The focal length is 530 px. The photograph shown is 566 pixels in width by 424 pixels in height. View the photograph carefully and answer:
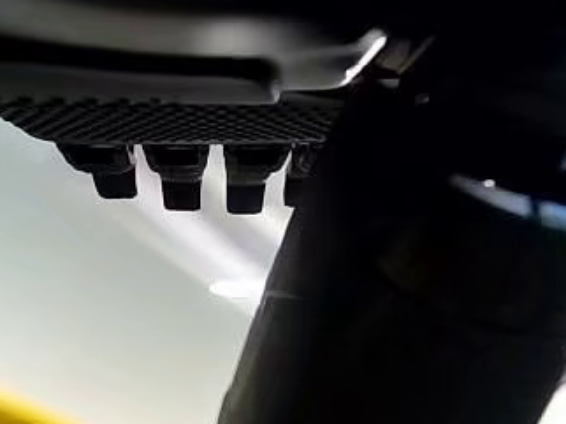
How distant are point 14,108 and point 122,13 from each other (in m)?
0.031

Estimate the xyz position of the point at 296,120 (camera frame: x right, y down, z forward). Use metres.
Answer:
(0.002, -0.013, 0.078)

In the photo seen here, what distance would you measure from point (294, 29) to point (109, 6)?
0.018 meters

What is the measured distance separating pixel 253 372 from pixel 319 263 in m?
0.021

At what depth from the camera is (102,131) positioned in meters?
0.085

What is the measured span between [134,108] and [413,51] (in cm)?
3.9

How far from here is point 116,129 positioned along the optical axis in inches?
3.32

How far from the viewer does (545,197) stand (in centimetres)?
5.9

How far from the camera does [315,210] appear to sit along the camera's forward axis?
0.066 m

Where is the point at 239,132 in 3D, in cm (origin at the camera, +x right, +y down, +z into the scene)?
(-0.7, -1.2, 8.3)

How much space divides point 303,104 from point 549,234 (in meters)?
0.033

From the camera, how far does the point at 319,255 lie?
0.065m

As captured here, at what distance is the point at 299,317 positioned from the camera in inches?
2.63

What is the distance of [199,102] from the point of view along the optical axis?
0.069 metres

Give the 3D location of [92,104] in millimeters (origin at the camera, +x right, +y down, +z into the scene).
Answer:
(-26, -14, 71)

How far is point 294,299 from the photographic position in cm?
6.8

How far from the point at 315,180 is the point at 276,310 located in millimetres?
18

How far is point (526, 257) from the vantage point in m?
0.059
